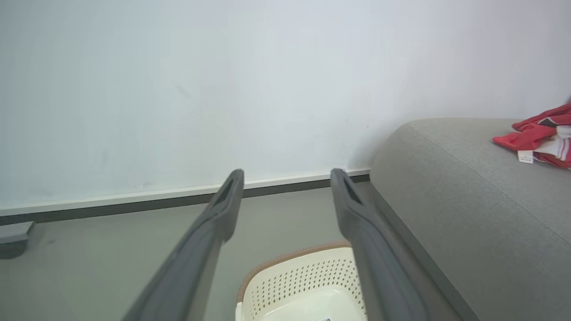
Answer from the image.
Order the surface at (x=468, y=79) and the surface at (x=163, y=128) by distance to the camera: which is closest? I'd say the surface at (x=163, y=128).
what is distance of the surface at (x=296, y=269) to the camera Maybe 443 mm.
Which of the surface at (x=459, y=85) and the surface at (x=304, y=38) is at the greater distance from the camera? Probably the surface at (x=459, y=85).
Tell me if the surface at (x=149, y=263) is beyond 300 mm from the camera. yes
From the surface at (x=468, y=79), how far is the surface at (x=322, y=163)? About 589 mm.
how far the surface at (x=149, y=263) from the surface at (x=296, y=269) Around 352 mm.
